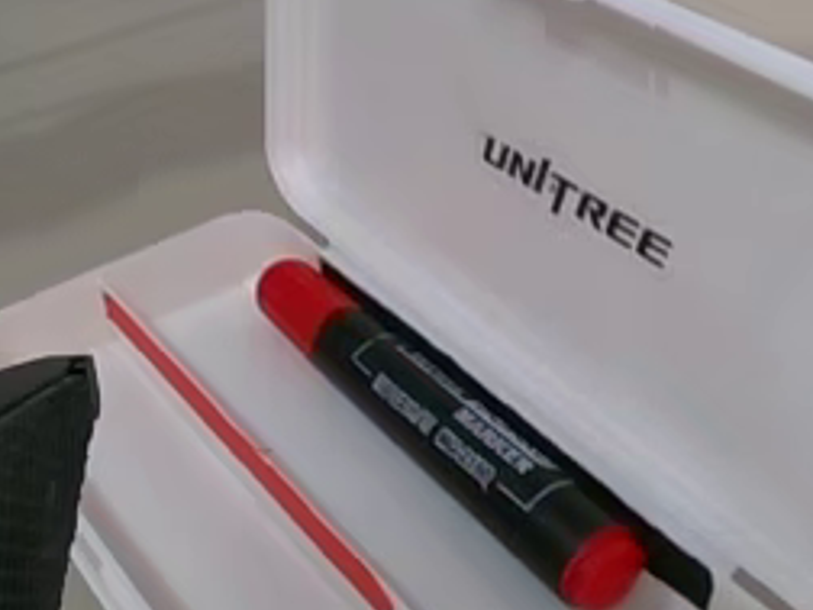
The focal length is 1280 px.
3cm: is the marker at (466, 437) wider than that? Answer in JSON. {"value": false}
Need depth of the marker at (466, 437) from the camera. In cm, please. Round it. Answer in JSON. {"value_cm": 25}
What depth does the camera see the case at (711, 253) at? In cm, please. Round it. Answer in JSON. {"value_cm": 22}
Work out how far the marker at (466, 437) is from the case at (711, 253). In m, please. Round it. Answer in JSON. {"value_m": 0.06}
